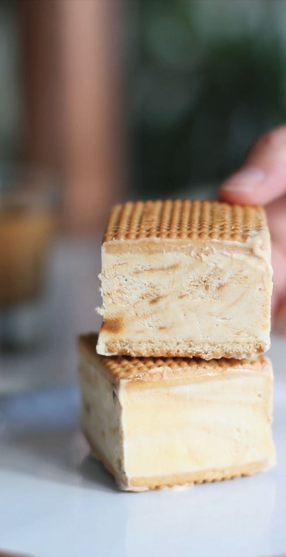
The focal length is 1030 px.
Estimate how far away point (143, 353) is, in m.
0.35
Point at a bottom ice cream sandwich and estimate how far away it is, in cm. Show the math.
Location: (176, 417)
Endpoints: (82, 407), (270, 427)
Span in the image = sqrt((270 - 82)^2 + (427 - 407)^2) = 189 px
Real span: about 6.5 cm
Depth = focal length * real span / span in the image = 1030 * 6.5 / 189 = 35.4 cm
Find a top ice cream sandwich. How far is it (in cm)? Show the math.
Location: (186, 280)
Endpoints: (102, 283), (271, 278)
Span in the image = sqrt((271 - 102)^2 + (283 - 278)^2) = 169 px
Real span: about 5.7 cm
Depth = focal length * real span / span in the image = 1030 * 5.7 / 169 = 34.7 cm
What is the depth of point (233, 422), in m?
0.35
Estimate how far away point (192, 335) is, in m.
0.35
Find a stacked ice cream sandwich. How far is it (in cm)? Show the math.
Location: (182, 345)
Endpoints: (171, 485), (191, 202)
Span in the image = sqrt((191 - 171)^2 + (485 - 202)^2) = 284 px
Real span: about 9.6 cm
Depth = focal length * real span / span in the image = 1030 * 9.6 / 284 = 34.8 cm
